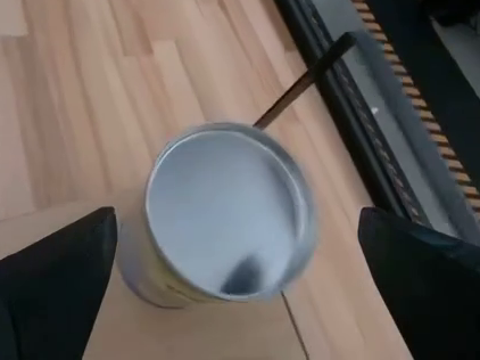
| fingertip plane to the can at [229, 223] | 0.8 inches |
